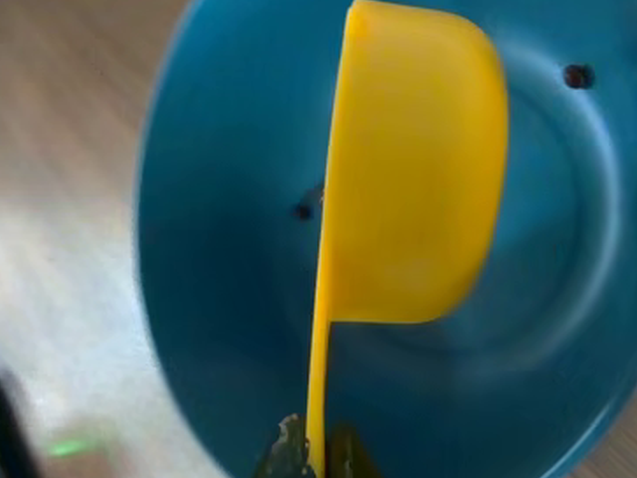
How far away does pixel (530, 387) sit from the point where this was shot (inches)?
6.6
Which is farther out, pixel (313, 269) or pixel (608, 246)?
pixel (313, 269)
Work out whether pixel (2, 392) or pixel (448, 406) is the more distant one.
pixel (2, 392)
